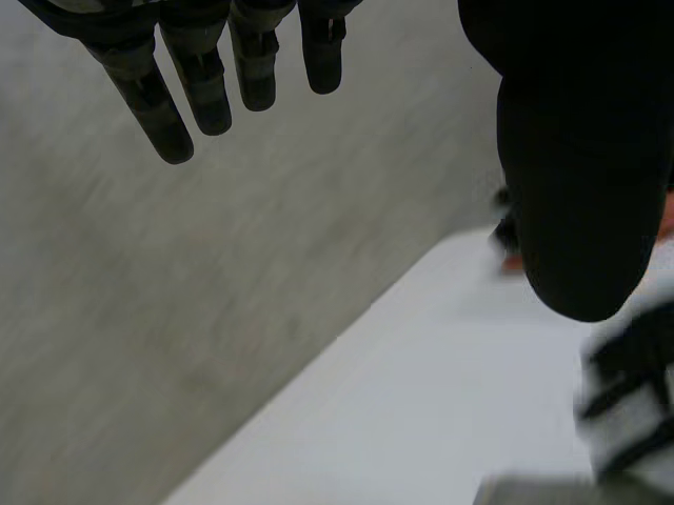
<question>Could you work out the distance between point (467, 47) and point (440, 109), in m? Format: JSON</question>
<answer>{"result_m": 0.255}</answer>
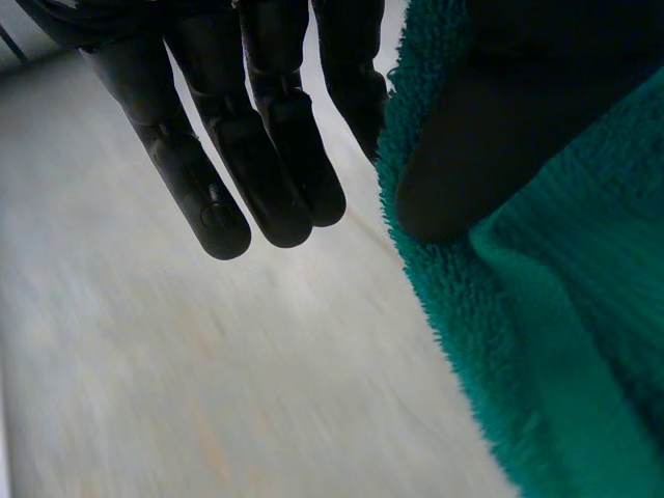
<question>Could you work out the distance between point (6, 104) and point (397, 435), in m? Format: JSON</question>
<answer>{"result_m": 1.282}</answer>
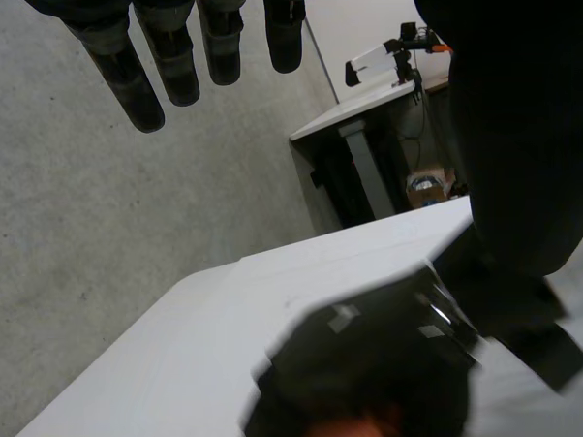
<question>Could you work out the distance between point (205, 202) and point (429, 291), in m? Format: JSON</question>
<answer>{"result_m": 0.959}</answer>
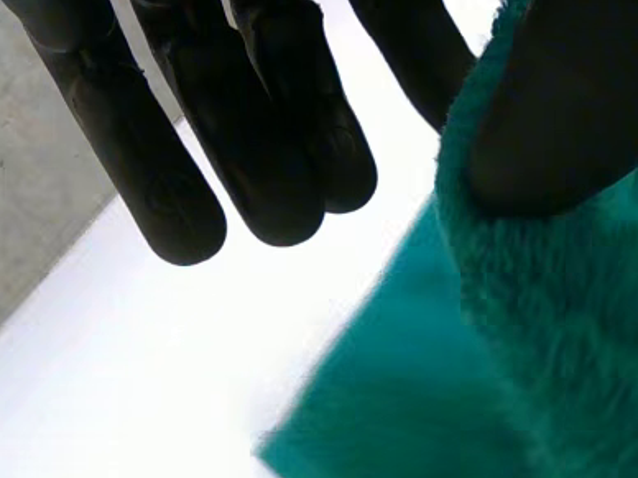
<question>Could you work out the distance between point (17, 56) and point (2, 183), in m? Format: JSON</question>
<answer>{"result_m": 0.119}</answer>
